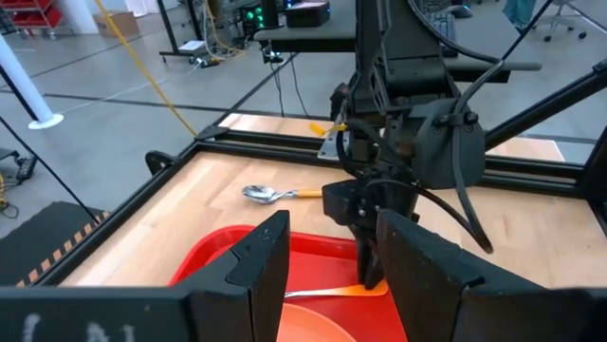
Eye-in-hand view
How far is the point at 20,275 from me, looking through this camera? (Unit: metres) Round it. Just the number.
1.5
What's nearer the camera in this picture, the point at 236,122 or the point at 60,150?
point at 236,122
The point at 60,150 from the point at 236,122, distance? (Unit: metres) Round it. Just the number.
2.7
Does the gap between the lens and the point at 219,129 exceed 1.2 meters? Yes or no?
no
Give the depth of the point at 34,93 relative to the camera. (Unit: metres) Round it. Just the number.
3.1
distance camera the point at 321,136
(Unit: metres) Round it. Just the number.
0.7
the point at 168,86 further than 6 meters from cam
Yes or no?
no
